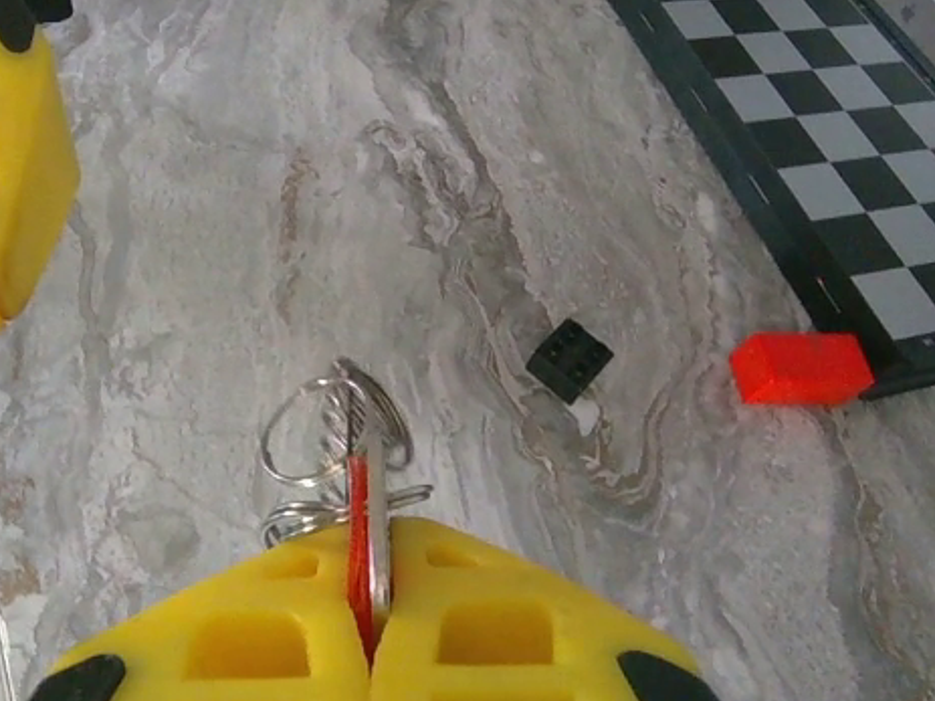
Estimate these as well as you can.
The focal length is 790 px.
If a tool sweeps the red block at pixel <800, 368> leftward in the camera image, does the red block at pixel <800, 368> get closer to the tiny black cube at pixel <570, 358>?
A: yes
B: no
A
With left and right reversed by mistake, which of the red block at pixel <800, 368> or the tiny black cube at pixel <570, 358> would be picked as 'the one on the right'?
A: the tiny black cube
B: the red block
A
